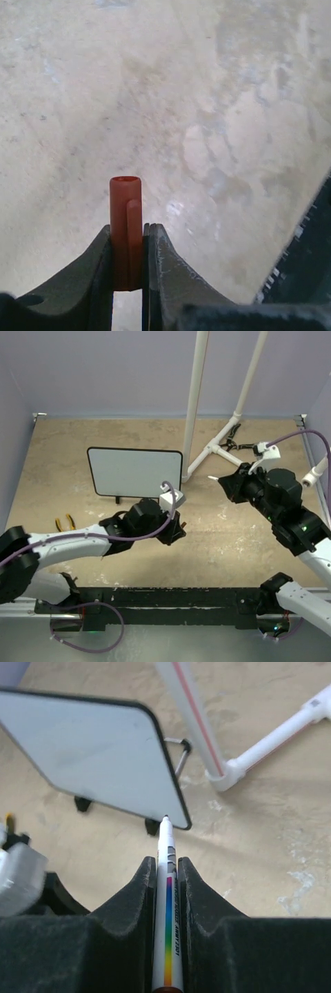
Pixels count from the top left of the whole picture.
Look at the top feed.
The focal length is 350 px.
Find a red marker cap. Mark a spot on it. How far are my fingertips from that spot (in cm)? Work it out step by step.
Where the fingertips would meet: pixel (135, 230), depth ≈ 14.8 cm
Red marker cap: pixel (124, 206), depth ≈ 11.2 cm
Ahead = object depth − fingertip depth = 11.2 − 14.8 = -3.6 cm
Right of the fingertips ≈ -0.2 cm
Down from the fingertips ≈ -1.3 cm
Distance = √(ahead² + right² + down²) = √((-3.6)² + (-0.2)² + (-1.3)²) = 3.8 cm
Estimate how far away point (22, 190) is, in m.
0.22
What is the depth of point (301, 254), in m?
0.30
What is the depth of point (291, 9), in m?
0.34
